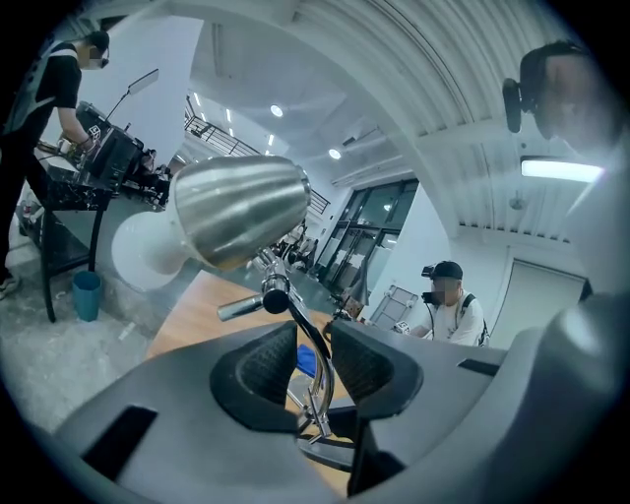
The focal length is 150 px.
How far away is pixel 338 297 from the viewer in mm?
3769

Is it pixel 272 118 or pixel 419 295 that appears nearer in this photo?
pixel 419 295

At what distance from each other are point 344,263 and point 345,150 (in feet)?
13.69

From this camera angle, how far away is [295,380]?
0.35 metres

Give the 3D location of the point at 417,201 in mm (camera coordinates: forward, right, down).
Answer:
(3214, 2597, -1221)

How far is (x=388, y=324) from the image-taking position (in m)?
2.49

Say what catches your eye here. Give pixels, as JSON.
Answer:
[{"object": "rod", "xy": [314, 337]}]

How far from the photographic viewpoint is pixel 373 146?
4.10 m

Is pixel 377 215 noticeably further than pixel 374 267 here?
Yes

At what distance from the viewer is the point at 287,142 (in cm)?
561.7

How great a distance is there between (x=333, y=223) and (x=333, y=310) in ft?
12.79

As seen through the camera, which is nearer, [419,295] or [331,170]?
[419,295]

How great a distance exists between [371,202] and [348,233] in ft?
4.87

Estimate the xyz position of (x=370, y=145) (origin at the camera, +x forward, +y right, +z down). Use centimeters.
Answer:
(412.1, 182.8, -343.6)

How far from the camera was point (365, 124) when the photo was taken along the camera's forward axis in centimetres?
347.9

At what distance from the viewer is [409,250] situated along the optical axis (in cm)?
291.1

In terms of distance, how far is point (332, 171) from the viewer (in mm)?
6393

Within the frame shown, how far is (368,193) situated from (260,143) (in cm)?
515.2
